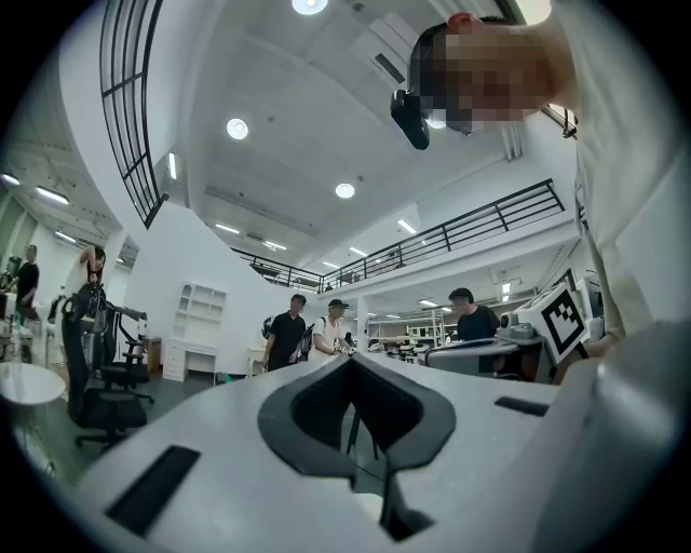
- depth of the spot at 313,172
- 15.6 feet
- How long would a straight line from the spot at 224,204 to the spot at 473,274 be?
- 29.7 feet
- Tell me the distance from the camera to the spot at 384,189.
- 16.7 feet
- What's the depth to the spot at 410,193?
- 16.1 feet
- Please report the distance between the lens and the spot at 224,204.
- 19.0 feet
